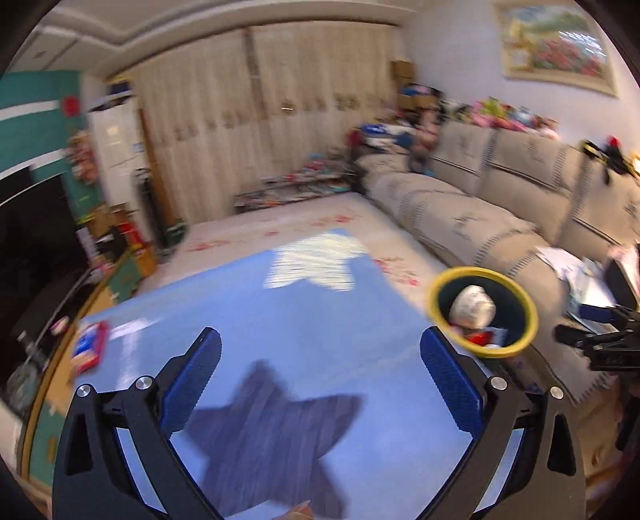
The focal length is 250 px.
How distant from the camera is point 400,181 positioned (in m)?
1.670

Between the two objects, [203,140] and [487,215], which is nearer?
[487,215]

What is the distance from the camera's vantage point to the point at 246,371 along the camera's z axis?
10.89 inches

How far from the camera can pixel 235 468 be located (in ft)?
0.560

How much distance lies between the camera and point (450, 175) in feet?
5.561

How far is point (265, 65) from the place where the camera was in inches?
77.27

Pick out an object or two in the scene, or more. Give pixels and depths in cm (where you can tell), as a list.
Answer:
- light blue star-patterned tablecloth [304, 304]: 37.2 cm
- small red-and-blue packet [89, 349]

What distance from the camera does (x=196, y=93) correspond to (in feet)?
6.333

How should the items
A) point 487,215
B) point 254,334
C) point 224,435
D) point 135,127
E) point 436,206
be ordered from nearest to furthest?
point 224,435 → point 254,334 → point 487,215 → point 436,206 → point 135,127

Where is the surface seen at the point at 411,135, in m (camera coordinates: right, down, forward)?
(0.888, -1.208, 1.981)

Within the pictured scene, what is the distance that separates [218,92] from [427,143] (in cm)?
219.8

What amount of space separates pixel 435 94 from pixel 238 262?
255.6 centimetres

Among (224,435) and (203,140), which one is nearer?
(224,435)

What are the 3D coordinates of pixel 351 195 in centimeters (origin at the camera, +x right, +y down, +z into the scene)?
(33.9, -67.7, 238.2)

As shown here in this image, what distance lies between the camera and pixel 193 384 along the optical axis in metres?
0.076

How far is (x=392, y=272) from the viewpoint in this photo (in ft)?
4.139

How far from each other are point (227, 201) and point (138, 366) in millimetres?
2596

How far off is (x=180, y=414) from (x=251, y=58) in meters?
2.958
